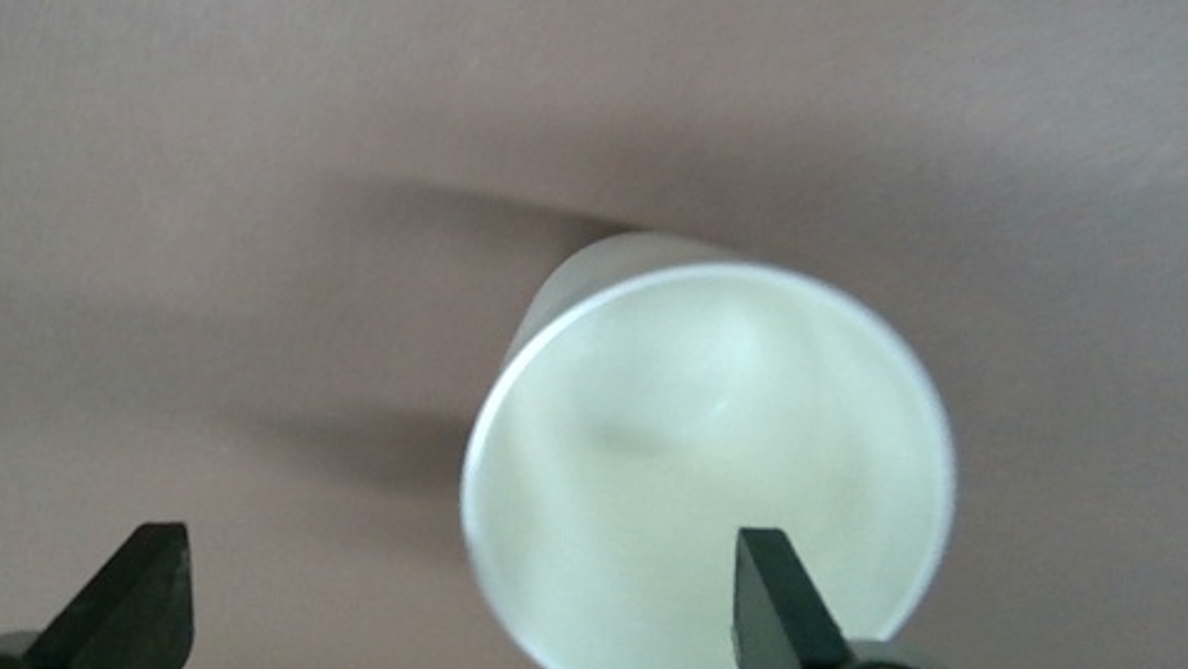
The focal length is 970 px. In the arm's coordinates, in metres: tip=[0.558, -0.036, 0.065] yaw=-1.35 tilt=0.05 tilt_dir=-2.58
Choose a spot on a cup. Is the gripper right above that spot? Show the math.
Cup: at (709, 473)
Where the gripper would land: (475, 432)
Offset right in the image ≈ 0.054 m
Offset up in the image ≈ -0.003 m
Image right, in the arm's axes = (cos(yaw), sin(yaw)) = (cos(-1.35), sin(-1.35)) = (0.219, -0.976)
Image up, in the arm's axes = (-sin(yaw), cos(yaw)) = (0.976, 0.219)
Move = offset right · image right + offset up · image up = 0.054 · (0.219, -0.976) + (-0.003) · (0.976, 0.219) = (0.009, -0.053) m
Goal = tip + move = (0.558, -0.036) + (0.009, -0.053) = (0.567, -0.089) m
Length of the move = √(0.009² + (-0.053)²) = 0.054 m
Lined up (within 0.02 m)? 0.054 ≥ 0.02, so no
